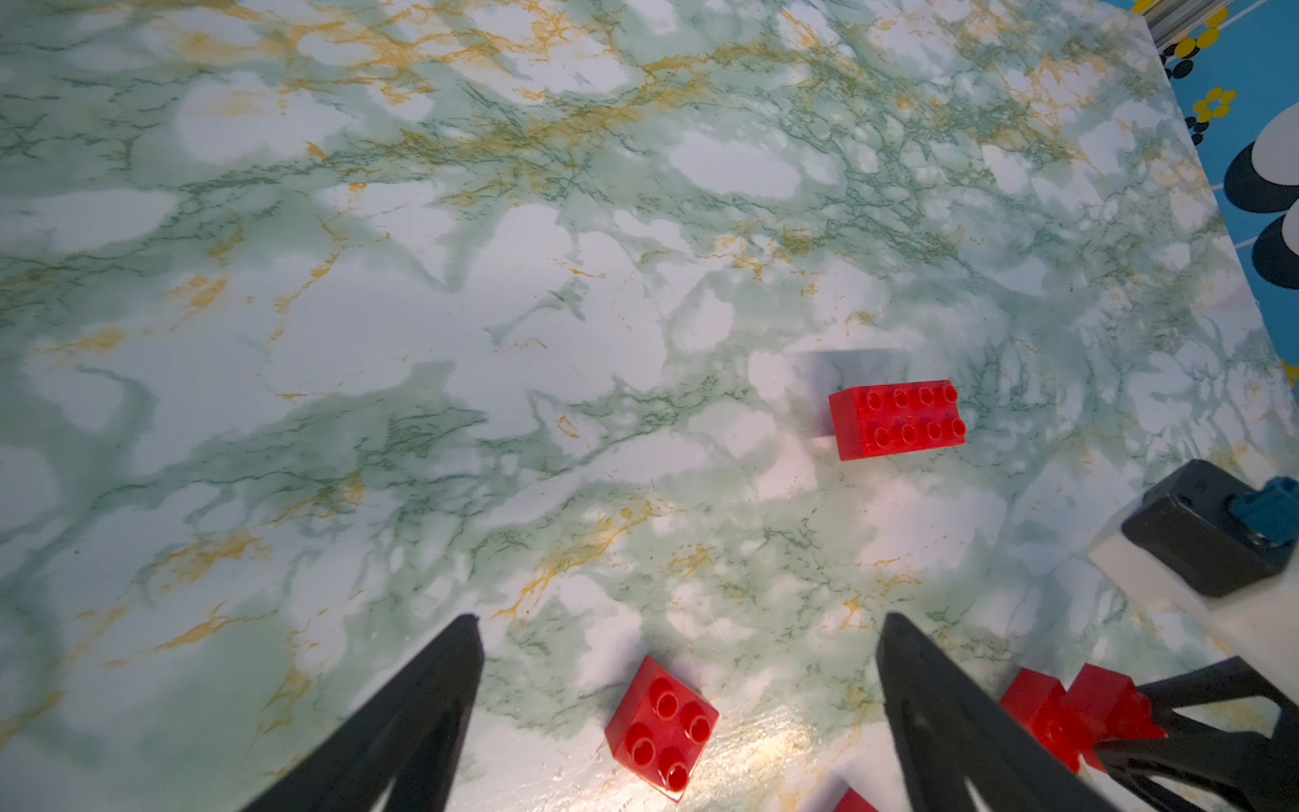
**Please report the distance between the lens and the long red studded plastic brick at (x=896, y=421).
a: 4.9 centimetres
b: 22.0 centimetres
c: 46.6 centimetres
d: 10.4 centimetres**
b: 22.0 centimetres

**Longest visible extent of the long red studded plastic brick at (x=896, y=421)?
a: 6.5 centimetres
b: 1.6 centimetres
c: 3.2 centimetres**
a: 6.5 centimetres

